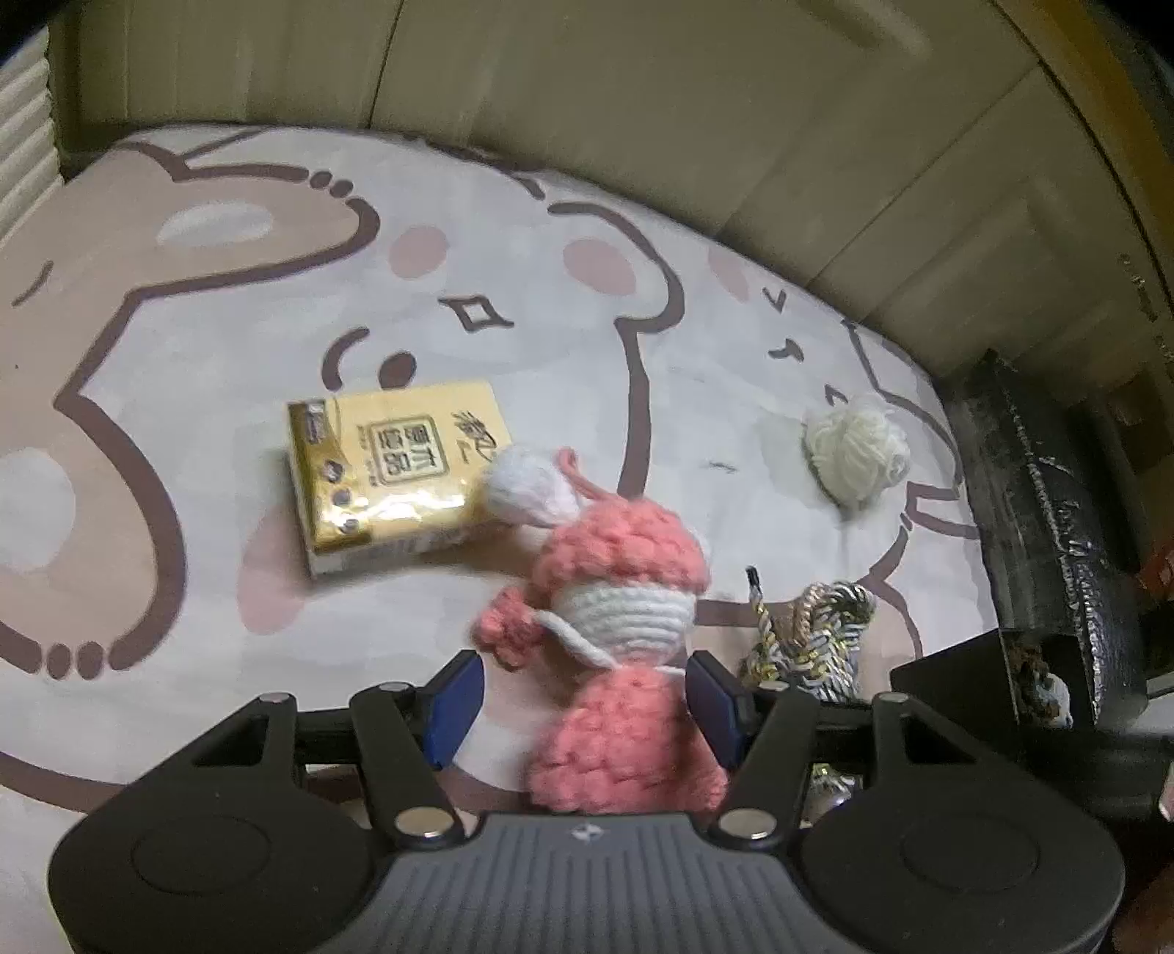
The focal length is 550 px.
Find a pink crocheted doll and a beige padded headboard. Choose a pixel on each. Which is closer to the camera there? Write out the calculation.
Pink crocheted doll: pixel (621, 574), depth ~ 15.5 cm
Beige padded headboard: pixel (894, 153), depth ~ 25.2 cm
Comparison: 15.5 < 25.2
Answer: pink crocheted doll
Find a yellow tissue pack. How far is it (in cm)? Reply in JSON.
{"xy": [385, 468], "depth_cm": 15.4}
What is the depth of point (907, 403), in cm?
39.1
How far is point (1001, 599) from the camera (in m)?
0.350
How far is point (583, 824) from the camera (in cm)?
6.2
